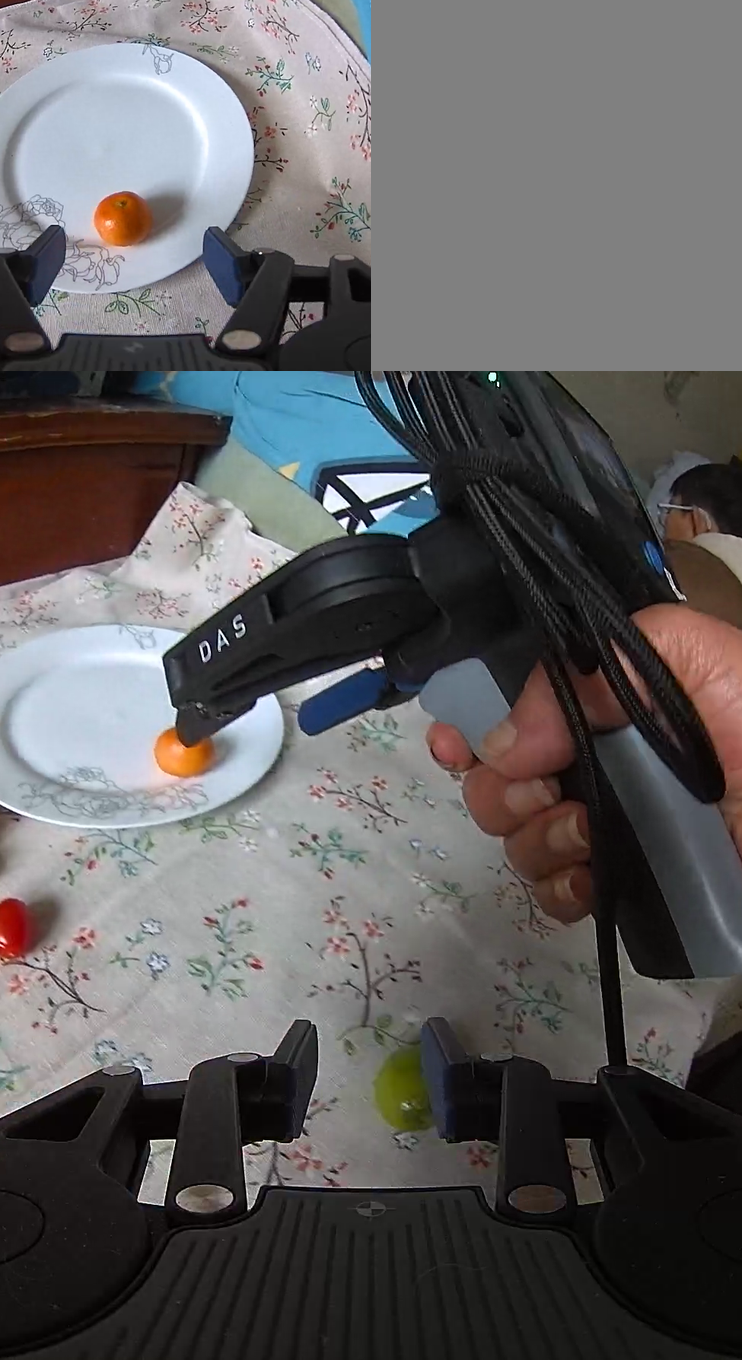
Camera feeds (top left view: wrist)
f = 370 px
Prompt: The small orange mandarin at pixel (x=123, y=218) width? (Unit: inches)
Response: 1.4

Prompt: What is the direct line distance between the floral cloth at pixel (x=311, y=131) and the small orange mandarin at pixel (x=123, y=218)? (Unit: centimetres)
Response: 15.0

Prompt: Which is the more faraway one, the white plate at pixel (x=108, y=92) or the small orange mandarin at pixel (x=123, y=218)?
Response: white plate

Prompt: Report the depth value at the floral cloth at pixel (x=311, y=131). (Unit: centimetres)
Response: 24.5

